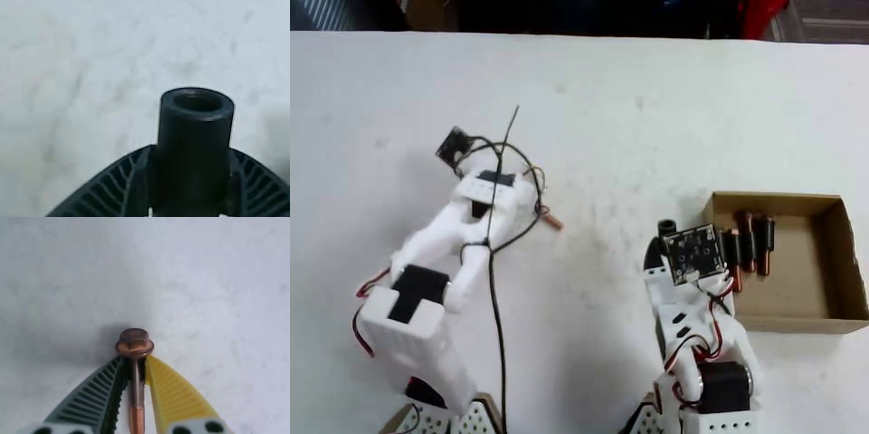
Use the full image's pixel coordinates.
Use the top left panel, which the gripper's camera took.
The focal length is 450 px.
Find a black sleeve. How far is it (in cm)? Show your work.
Location: (193, 160)
Edges: (153, 157), (230, 167)
Size in the image = √((230 − 153)² + (167 − 157)²) = 78 px
True size ≈ 2.2 cm
Depth = focal length × true size ÷ size in the image = 450 × 2.2 ÷ 78 = 12.7 cm
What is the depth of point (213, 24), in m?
0.300
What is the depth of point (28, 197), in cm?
21.3
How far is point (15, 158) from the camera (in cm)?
22.2
